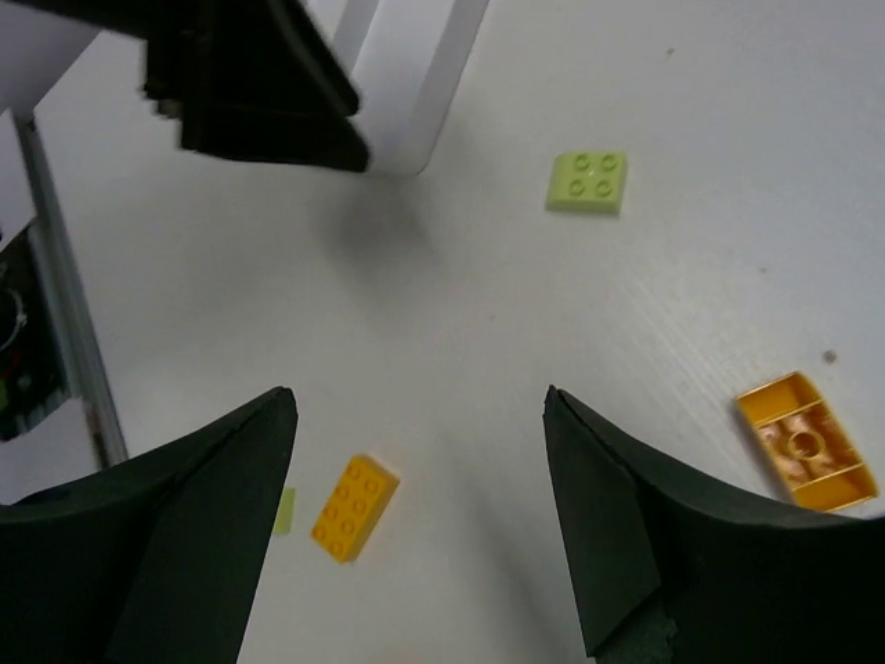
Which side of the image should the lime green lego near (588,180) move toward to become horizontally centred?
left

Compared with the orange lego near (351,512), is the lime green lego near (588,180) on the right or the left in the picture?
right

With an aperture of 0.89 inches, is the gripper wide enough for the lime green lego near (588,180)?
No

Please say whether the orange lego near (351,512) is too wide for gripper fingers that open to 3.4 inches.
No

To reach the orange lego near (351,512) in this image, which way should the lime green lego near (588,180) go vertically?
down

